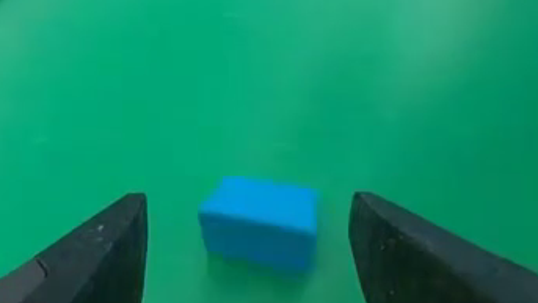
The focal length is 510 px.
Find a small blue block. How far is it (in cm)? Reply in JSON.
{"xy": [258, 223], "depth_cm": 13.2}
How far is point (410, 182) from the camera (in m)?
0.160
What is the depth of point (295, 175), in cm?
16.6
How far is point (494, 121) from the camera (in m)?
0.169
